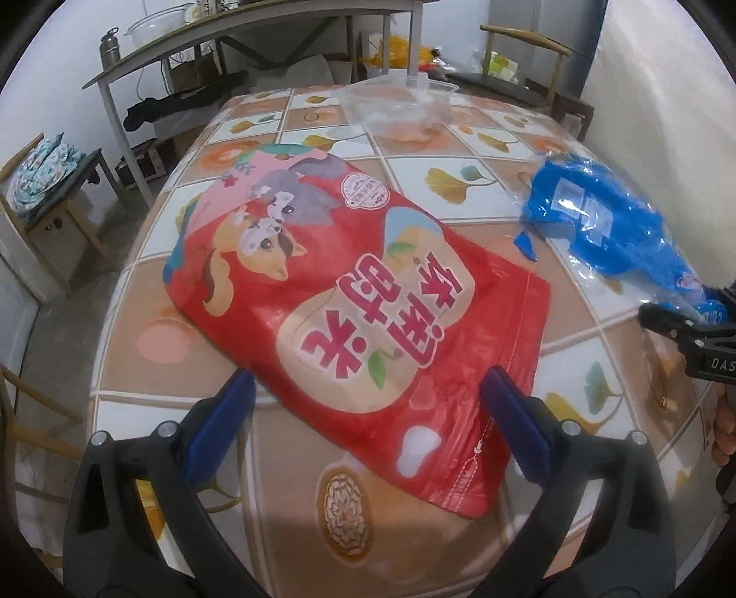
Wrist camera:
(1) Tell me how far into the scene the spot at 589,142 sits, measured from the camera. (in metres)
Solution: roughly 1.19 m
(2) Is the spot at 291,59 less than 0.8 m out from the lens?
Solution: no
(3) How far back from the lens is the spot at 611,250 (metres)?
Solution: roughly 0.15 m
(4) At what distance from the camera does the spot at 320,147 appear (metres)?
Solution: roughly 0.25 m
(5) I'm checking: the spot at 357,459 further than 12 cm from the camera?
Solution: no
